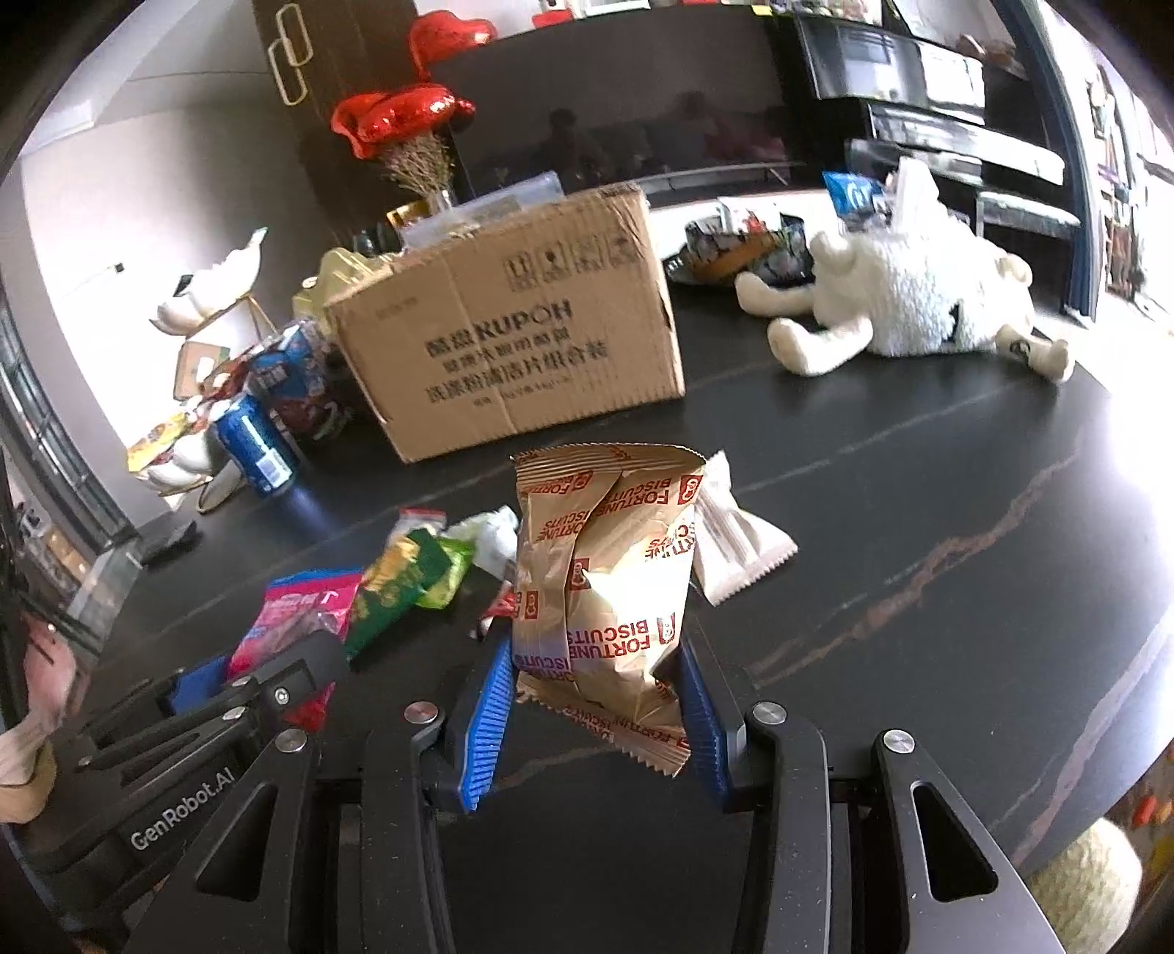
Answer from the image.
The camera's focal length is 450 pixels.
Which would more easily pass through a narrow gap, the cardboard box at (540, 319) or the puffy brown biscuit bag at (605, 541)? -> the puffy brown biscuit bag
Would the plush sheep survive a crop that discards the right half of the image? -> no
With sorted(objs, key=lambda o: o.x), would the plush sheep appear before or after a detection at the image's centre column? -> after
